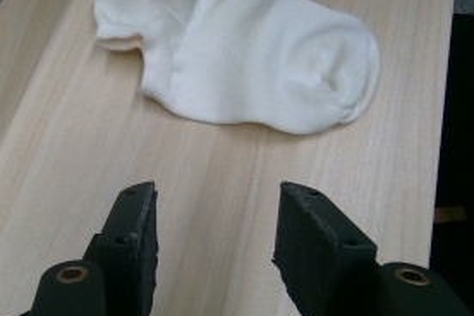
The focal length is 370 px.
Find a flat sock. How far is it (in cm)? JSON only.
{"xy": [251, 59], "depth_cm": 19.4}
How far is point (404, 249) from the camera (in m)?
0.164
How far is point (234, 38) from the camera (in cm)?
19.9
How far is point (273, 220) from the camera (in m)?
0.170
